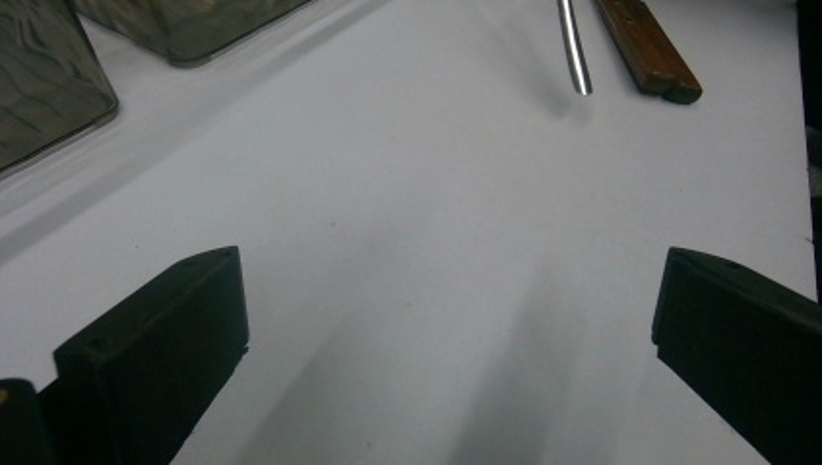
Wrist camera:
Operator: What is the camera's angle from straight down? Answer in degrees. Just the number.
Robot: 37
